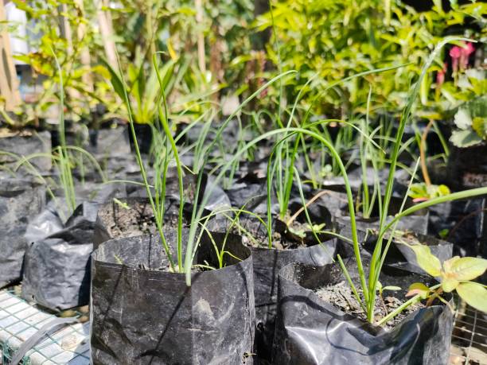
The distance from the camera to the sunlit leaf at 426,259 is 49 centimeters.
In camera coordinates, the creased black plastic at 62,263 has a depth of 71 centimeters.
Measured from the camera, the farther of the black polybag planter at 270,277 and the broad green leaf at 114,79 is the broad green leaf.
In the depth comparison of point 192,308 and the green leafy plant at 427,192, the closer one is point 192,308.
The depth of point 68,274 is 72 centimeters.
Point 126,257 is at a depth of 59 centimeters.
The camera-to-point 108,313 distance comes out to 53 centimeters.
